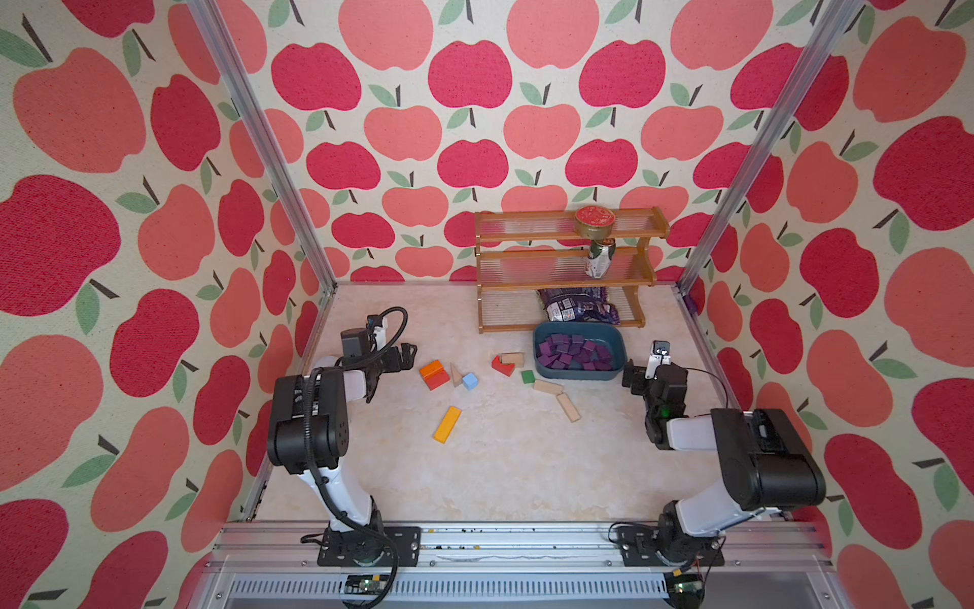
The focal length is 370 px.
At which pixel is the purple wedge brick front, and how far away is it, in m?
(545, 350), 1.040 m
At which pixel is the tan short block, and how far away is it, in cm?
(518, 359), 102.8 cm
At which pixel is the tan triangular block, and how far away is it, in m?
(457, 378), 0.985 m
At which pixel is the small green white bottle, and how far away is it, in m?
(598, 263), 0.984 m
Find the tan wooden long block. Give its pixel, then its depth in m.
(568, 407), 0.948 m
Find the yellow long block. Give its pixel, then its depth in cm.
(446, 426), 91.6 cm
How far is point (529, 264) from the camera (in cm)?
120.6
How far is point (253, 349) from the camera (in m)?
0.871
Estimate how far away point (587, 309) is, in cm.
105.4
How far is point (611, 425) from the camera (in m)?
0.926
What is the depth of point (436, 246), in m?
1.159
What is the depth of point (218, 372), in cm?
76.0
